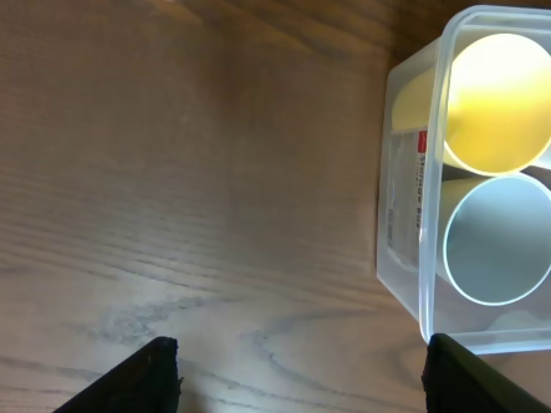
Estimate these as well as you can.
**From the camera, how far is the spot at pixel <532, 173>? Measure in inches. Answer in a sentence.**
The spot at pixel <532, 173> appears at a camera distance of 12.6 inches.

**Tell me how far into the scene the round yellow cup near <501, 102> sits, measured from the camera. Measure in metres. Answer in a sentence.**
In camera coordinates, the round yellow cup near <501, 102> has a depth of 0.251 metres.

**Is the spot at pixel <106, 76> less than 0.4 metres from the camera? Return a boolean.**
True

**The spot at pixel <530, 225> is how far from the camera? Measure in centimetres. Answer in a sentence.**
In camera coordinates, the spot at pixel <530, 225> has a depth of 24.5 centimetres.

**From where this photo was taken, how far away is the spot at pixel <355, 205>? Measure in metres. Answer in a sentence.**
The range from the camera to the spot at pixel <355, 205> is 0.303 metres.

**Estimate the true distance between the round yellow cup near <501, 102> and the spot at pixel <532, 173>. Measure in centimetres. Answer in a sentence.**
The round yellow cup near <501, 102> and the spot at pixel <532, 173> sit about 10.4 centimetres from each other.

